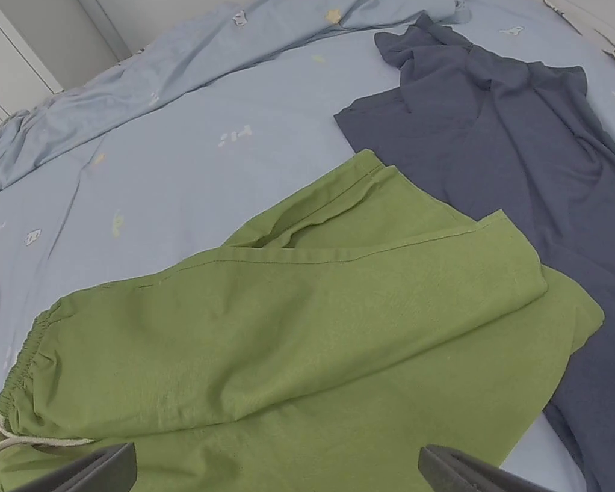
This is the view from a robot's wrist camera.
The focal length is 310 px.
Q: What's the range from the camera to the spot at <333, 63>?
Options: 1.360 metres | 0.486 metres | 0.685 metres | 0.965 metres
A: 0.486 metres
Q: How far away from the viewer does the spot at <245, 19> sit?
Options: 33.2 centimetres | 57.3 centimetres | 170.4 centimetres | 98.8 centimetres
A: 57.3 centimetres
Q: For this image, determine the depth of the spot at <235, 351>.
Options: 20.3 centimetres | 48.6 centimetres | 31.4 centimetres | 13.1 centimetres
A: 20.3 centimetres
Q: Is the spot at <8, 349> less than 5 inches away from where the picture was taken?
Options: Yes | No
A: No
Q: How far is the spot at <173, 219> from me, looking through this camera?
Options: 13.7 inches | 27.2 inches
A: 13.7 inches
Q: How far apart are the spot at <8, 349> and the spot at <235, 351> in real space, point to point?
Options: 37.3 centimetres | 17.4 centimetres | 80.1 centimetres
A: 37.3 centimetres
